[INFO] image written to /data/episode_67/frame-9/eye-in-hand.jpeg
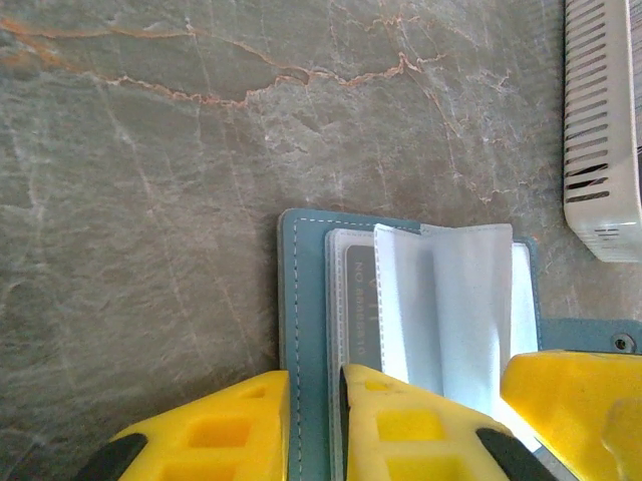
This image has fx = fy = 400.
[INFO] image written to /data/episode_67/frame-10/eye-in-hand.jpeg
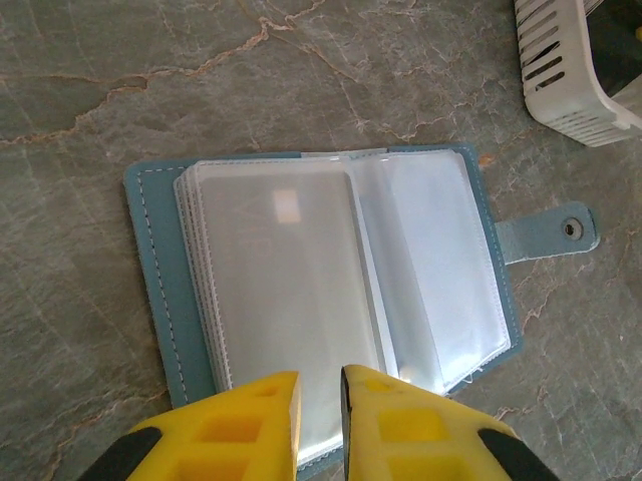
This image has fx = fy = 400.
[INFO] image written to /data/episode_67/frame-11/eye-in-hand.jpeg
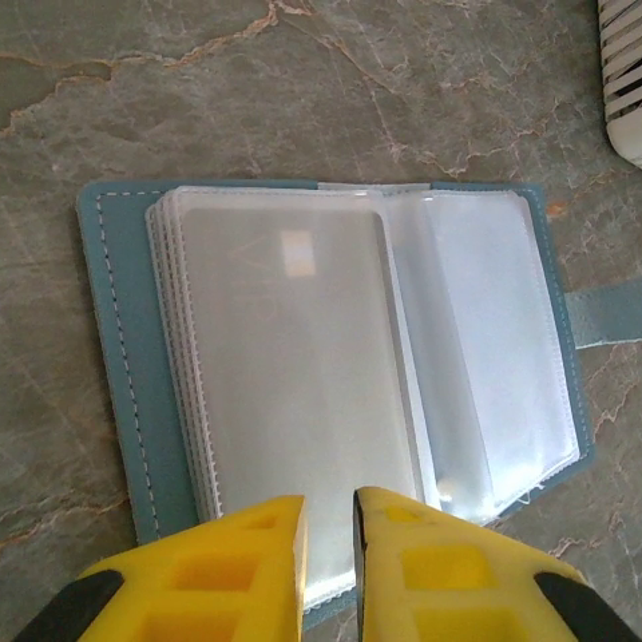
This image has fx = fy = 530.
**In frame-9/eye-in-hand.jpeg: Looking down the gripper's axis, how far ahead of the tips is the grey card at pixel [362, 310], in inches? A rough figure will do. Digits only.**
1

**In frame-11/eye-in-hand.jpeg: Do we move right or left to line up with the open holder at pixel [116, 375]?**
left

